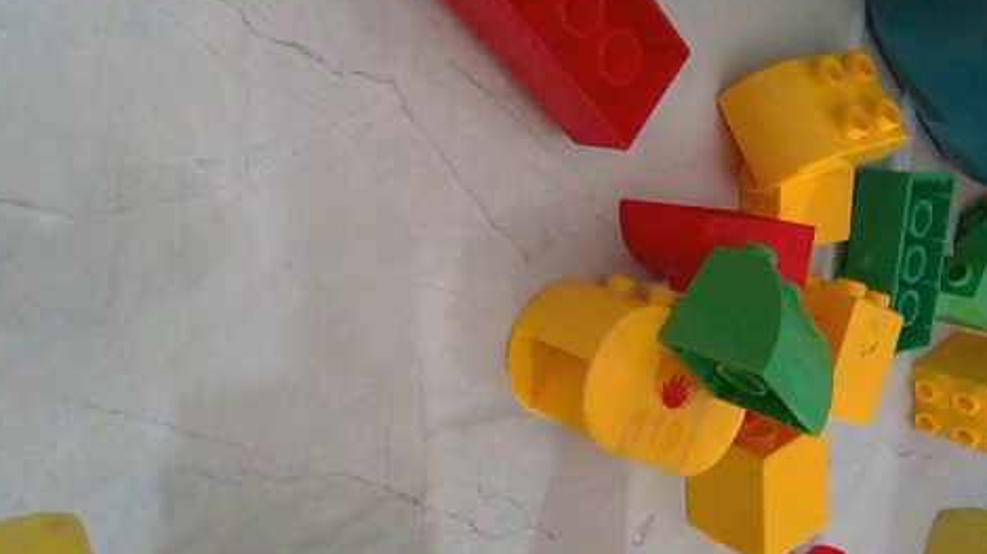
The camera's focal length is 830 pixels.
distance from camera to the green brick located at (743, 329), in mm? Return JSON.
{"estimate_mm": 187}

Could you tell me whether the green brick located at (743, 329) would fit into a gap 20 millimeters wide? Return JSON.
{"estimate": false}

